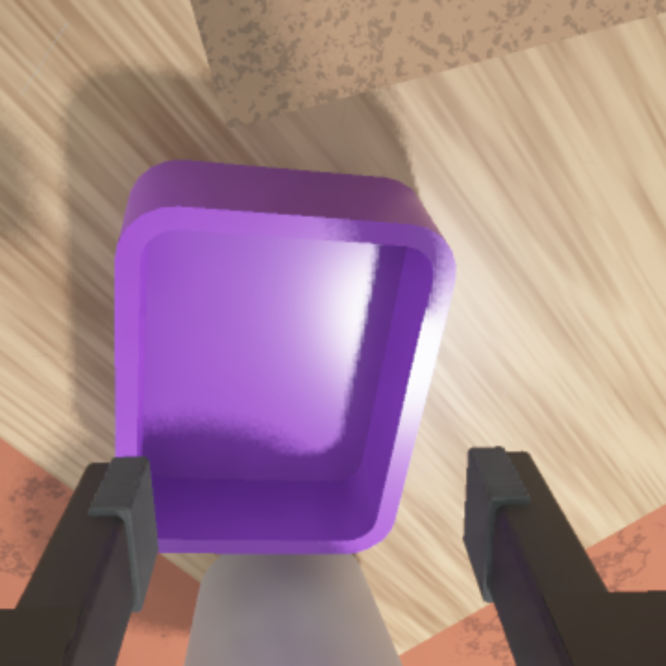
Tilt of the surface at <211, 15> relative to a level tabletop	0 deg
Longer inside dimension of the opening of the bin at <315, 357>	3.9 in
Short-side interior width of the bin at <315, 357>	2.8 in
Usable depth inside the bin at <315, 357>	1.1 in
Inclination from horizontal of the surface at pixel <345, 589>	81 deg
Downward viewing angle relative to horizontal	58 deg
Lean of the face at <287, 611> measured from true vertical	9 deg
